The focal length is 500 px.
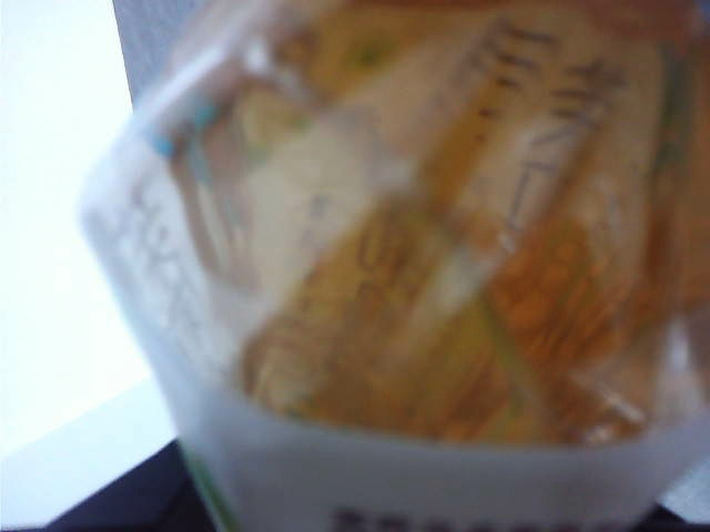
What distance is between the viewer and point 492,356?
0.555 feet

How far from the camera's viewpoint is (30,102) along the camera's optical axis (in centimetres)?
53.2

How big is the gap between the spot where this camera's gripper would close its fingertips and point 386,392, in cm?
2.2

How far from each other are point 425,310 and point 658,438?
90mm

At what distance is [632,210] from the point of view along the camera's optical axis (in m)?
0.21

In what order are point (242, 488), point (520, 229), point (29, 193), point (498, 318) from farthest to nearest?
point (29, 193) > point (520, 229) > point (498, 318) > point (242, 488)

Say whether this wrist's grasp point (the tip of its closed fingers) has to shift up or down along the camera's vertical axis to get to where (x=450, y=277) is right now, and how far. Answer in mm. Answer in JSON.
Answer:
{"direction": "up", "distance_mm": 26}

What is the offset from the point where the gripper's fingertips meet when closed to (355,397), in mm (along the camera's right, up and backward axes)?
(-2, 6, 33)

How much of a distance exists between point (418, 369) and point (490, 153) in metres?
0.11

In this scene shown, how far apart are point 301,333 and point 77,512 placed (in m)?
0.11

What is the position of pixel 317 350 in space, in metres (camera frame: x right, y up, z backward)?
(-0.014, -0.025, -0.150)

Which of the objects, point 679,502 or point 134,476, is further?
point 679,502

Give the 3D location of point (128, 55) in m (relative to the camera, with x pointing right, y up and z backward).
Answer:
(-0.274, 0.246, -0.590)

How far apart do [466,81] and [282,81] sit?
0.08 m

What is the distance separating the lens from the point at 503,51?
225 mm

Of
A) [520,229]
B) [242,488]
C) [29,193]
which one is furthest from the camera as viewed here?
[29,193]

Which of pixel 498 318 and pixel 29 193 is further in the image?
pixel 29 193

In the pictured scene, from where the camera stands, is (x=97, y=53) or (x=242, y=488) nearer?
(x=242, y=488)

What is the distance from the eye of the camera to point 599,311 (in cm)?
19.4

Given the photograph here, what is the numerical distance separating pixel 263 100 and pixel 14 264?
1.477ft

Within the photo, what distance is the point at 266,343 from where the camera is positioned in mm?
176

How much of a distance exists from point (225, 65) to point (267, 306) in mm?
124

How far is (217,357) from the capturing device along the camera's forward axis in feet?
0.57

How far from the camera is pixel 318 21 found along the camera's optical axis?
0.759 feet

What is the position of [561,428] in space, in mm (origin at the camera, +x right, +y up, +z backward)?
(59, -48, -150)

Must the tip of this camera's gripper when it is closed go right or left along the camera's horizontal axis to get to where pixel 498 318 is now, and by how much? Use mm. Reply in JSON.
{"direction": "right", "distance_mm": 48}

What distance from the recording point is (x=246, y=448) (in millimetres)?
74
